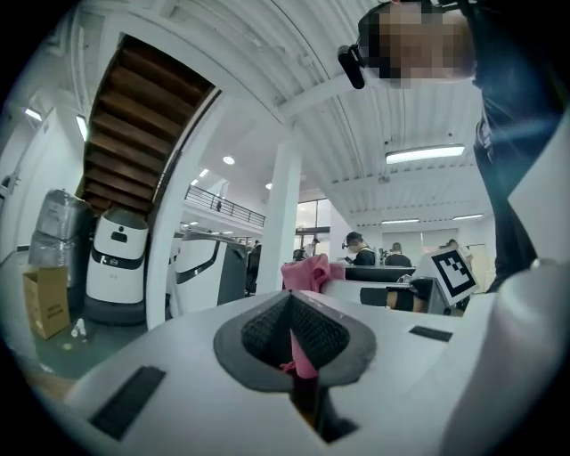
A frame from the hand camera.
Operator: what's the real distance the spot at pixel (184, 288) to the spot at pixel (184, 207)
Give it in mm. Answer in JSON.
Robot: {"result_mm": 5766}
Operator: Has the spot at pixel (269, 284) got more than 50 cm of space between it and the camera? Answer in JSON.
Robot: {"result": true}
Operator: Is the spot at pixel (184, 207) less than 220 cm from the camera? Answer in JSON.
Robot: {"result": false}
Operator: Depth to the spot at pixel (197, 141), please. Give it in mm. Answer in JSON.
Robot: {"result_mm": 814}
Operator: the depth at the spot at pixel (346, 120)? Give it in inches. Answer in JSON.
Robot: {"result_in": 56.2}
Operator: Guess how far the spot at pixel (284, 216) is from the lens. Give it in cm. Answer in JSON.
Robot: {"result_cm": 127.1}
